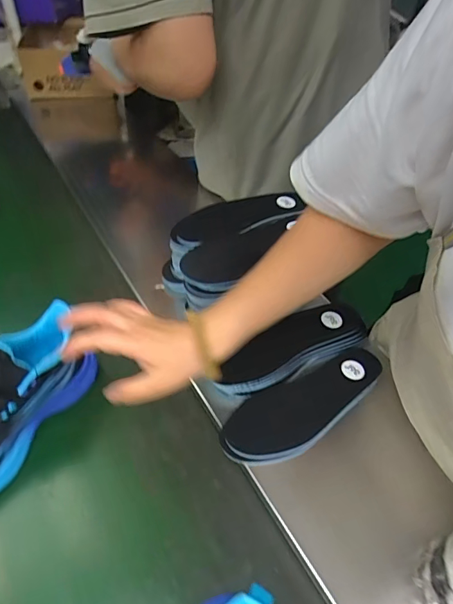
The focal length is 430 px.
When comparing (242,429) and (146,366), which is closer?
(146,366)

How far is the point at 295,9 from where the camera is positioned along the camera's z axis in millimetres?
581

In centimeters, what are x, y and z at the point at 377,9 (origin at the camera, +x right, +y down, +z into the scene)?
(22.4, -43.4, 65.7)

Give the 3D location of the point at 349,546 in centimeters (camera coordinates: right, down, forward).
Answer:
(13.7, 27.3, 47.5)

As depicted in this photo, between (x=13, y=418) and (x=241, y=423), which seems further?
(x=241, y=423)

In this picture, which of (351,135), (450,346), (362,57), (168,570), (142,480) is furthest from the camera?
(362,57)

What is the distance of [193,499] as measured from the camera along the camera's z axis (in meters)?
0.450

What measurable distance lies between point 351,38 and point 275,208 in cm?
26.2

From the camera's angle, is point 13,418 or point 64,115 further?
point 64,115

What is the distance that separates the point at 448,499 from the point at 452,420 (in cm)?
24.0

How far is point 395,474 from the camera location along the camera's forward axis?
0.495 metres

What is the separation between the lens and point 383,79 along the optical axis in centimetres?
26.9

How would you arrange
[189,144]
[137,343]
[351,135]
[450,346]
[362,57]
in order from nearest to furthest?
[450,346], [351,135], [137,343], [362,57], [189,144]

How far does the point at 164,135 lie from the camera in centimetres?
125.9

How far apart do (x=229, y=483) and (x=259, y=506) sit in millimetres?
38

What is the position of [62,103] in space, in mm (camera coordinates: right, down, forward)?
(-423, -512, 1107)

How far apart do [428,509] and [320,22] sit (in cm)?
62.4

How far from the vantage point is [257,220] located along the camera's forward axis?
599mm

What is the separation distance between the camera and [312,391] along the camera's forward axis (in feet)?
1.650

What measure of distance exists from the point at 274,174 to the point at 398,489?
49.1cm

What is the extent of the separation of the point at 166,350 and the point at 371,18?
0.599 meters

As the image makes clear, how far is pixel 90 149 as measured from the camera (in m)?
1.225

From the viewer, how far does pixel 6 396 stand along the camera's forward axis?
0.413 m
